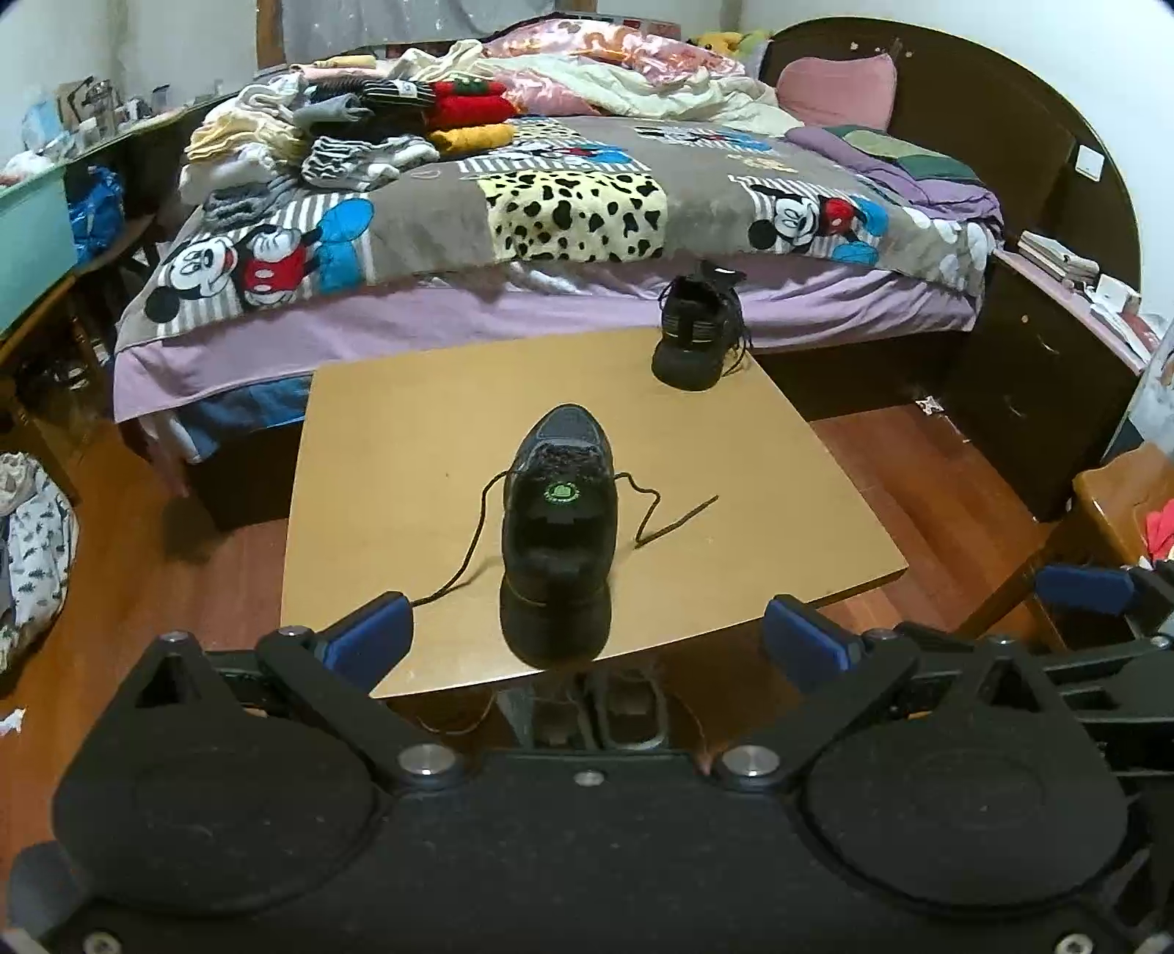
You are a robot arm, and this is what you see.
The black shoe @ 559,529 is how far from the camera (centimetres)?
Estimated at 42.4cm.

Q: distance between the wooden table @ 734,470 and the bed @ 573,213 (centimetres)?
About 46.0cm apart.

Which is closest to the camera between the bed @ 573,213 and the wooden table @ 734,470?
That's the wooden table.

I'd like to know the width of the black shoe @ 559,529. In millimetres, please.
I'd estimate 93mm.

